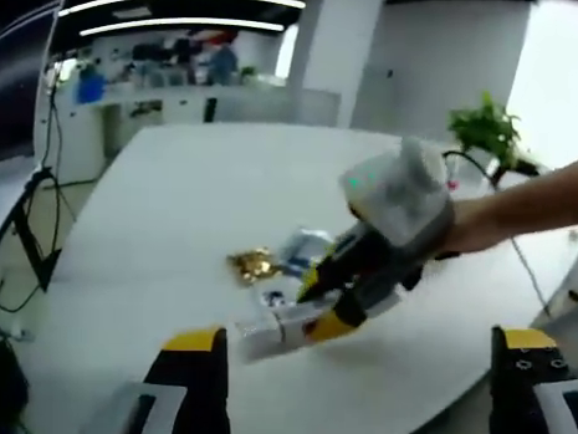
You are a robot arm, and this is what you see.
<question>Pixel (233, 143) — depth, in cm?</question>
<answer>83.2 cm</answer>
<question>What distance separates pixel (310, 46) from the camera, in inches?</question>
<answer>92.8 in</answer>
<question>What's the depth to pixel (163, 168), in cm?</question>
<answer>60.4 cm</answer>
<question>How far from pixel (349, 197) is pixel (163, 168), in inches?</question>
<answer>22.1 in</answer>
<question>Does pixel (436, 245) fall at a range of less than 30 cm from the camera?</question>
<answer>yep</answer>
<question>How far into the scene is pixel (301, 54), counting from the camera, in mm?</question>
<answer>2528 mm</answer>
